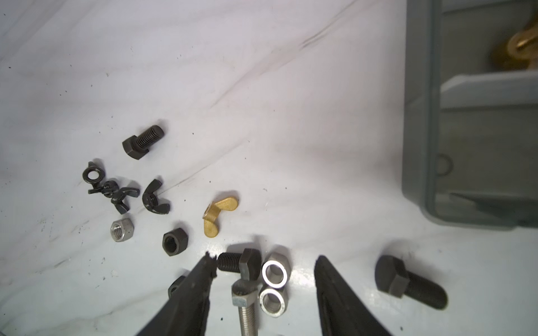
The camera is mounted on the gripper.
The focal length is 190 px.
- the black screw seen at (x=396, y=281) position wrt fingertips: Right by 93 mm, down by 39 mm, forward by 16 mm
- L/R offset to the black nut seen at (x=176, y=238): Left by 88 mm
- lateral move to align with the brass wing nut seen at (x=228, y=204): Left by 31 mm
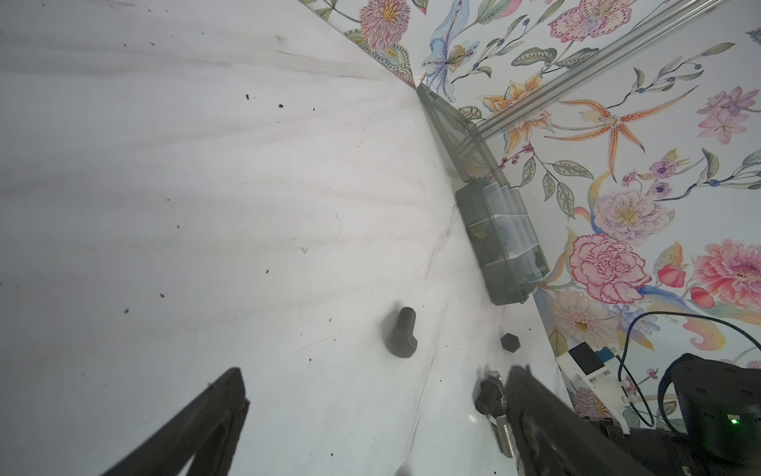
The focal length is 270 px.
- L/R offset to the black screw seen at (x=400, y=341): Right by 21 mm
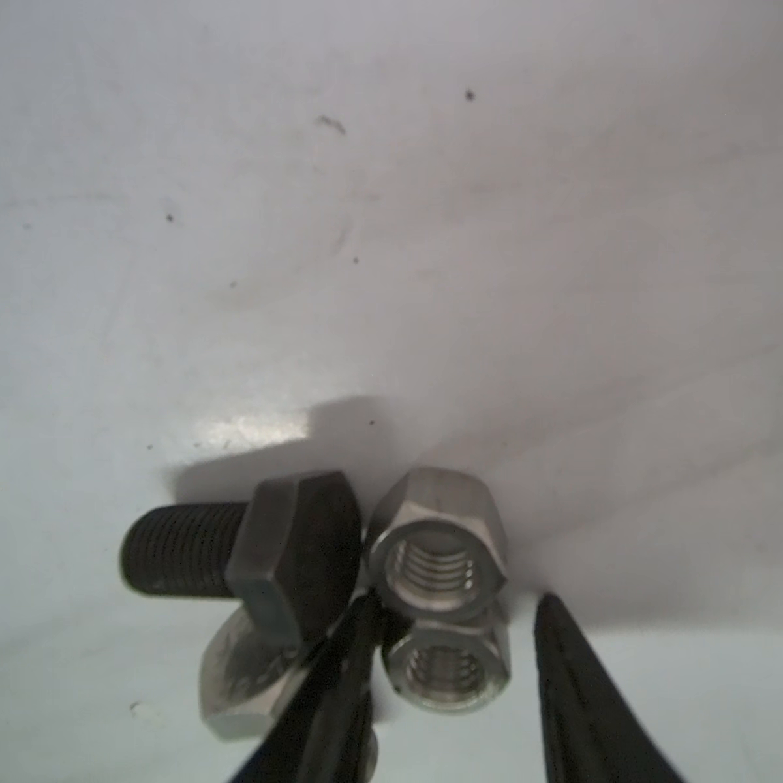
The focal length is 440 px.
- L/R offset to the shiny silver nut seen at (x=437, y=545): Left by 2 mm
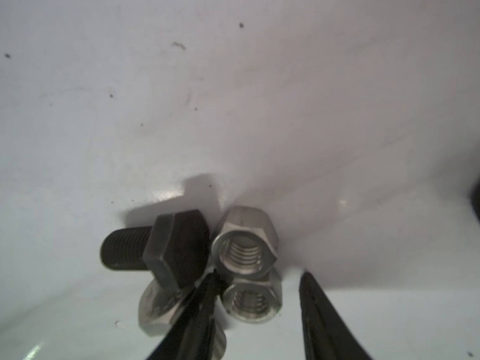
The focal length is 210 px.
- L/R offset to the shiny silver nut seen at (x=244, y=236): Left by 3 mm
